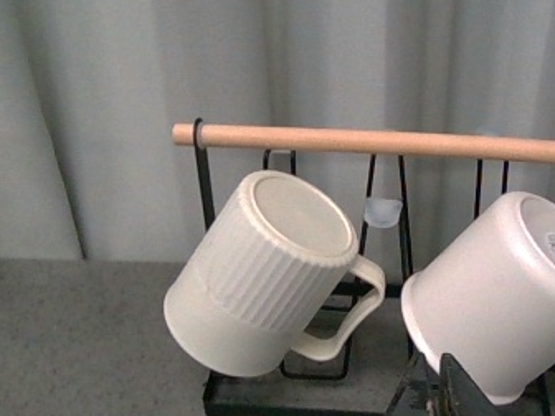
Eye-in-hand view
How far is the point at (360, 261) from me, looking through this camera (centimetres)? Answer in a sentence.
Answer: From where the picture was taken, the point at (360, 261) is about 37.1 centimeters away.
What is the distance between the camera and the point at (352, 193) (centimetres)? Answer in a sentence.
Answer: In this image, the depth of the point at (352, 193) is roughly 41.8 centimeters.
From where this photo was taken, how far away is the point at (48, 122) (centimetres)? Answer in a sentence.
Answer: The point at (48, 122) appears at a camera distance of 55.5 centimeters.
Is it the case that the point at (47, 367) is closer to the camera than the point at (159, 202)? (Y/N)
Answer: Y.
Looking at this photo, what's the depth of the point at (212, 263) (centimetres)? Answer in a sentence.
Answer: The point at (212, 263) is at a depth of 36.2 centimeters.
